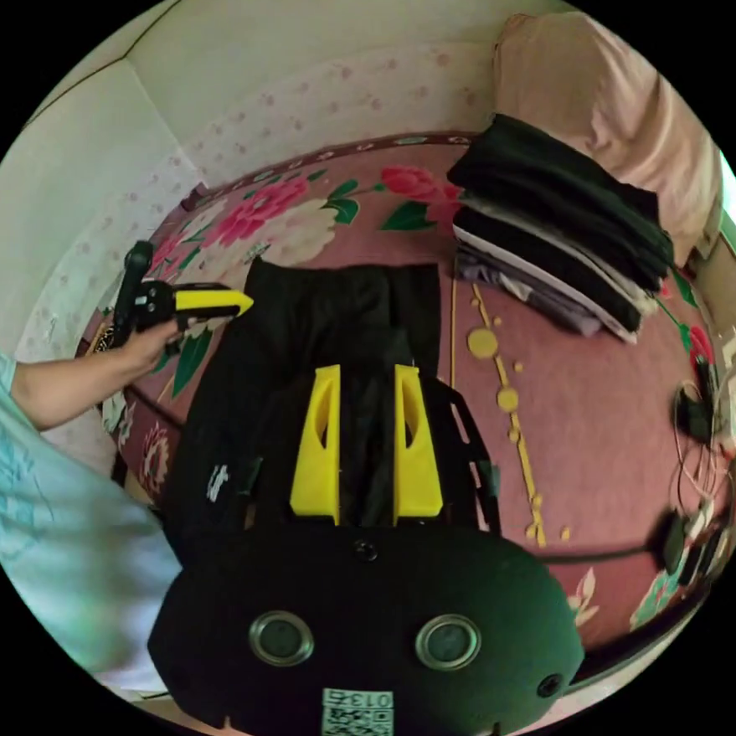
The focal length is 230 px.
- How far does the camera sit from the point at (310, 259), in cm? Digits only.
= 53.2
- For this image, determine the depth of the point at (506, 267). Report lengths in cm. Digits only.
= 33.5
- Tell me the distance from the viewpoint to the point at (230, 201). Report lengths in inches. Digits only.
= 40.0
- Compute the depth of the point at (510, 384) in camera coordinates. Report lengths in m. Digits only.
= 0.302
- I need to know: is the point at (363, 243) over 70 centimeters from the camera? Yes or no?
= no
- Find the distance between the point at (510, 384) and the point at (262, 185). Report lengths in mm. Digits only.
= 1447
